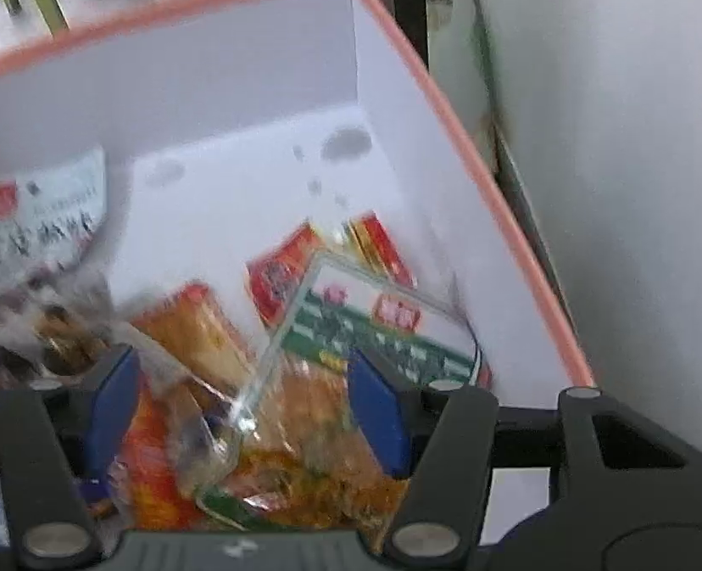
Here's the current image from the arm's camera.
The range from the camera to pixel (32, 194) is 0.336 meters.
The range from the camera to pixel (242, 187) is 0.344 meters.
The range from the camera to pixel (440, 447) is 0.081 meters.
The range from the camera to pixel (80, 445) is 0.085 meters.
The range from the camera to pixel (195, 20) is 0.299 meters.
